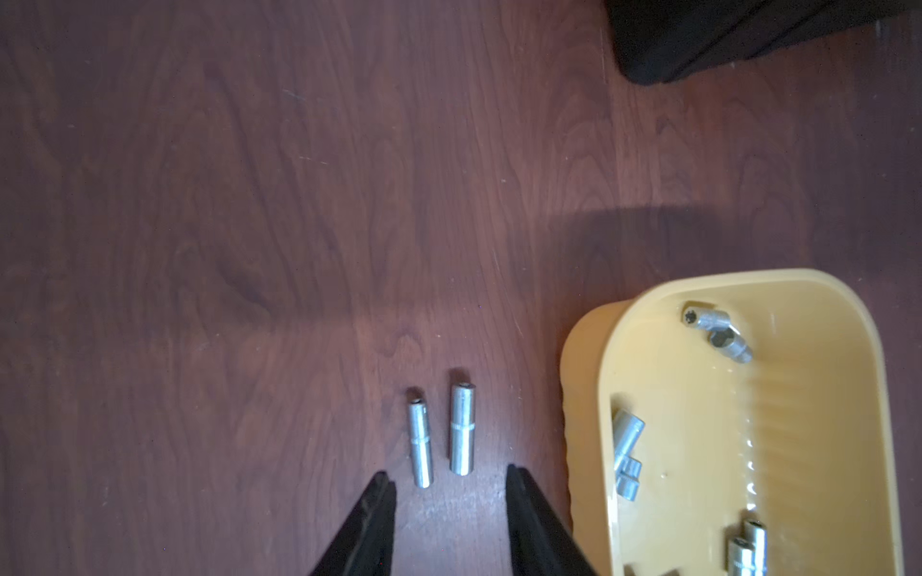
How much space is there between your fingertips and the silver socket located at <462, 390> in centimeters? 9.7
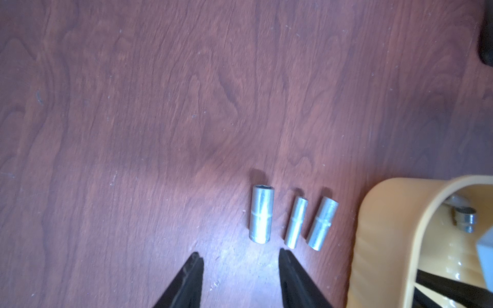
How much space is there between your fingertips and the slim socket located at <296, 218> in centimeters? 8.7
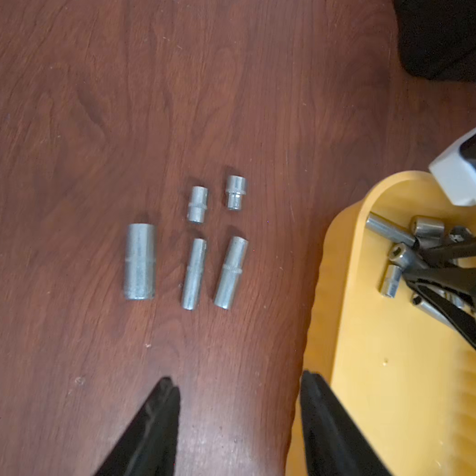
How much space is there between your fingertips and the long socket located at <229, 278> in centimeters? 12.2
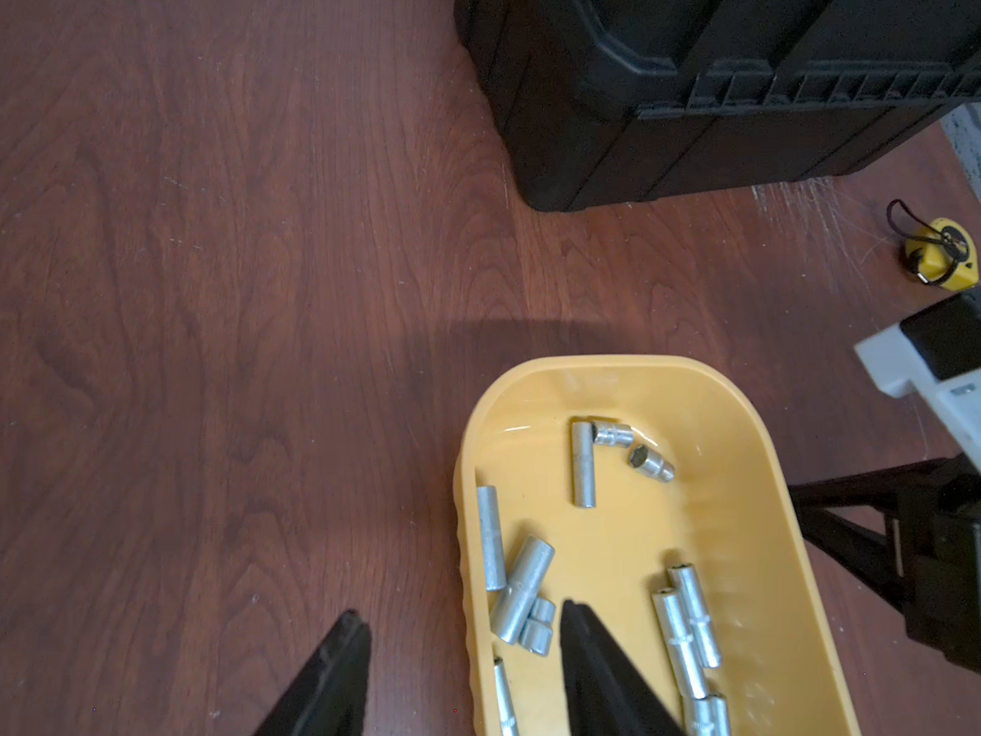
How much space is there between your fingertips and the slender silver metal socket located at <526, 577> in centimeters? 12.4
